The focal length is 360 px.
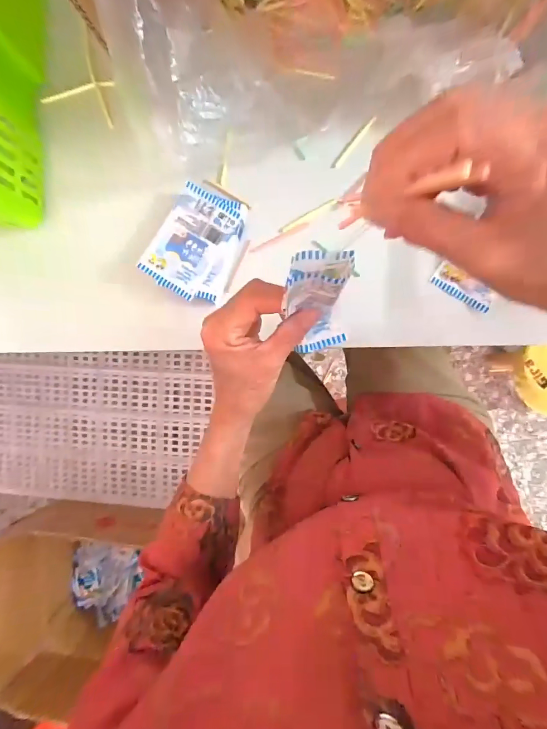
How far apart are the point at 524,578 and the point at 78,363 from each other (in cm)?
83.9

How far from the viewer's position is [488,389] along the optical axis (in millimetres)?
1006

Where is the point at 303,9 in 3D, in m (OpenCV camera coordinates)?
(0.029, -0.344, 0.367)

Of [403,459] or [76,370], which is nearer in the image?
[403,459]

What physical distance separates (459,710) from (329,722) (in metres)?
0.062

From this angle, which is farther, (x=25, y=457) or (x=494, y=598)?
(x=25, y=457)

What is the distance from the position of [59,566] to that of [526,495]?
1.283m

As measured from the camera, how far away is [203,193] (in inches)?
15.23

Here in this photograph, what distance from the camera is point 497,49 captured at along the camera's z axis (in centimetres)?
29.6

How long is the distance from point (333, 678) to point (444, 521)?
12.6cm

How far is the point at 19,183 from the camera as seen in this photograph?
0.388m

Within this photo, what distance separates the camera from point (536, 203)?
14.2 centimetres

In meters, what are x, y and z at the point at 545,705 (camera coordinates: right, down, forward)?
(0.125, 0.157, 0.161)

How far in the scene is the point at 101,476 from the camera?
0.796 metres

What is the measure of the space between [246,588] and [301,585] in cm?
4.0

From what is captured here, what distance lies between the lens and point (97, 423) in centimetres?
80.8

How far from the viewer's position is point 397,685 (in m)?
0.183

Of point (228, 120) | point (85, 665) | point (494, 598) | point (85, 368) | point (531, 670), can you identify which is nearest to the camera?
point (531, 670)

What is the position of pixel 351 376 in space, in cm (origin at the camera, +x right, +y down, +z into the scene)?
(12.6, 2.0, 58.5)

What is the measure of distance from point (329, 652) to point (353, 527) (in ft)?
0.281

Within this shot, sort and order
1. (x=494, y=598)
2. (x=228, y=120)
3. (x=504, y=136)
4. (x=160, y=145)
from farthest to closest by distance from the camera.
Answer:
1. (x=228, y=120)
2. (x=160, y=145)
3. (x=494, y=598)
4. (x=504, y=136)

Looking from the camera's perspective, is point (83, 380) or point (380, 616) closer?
point (380, 616)

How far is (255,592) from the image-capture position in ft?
0.832
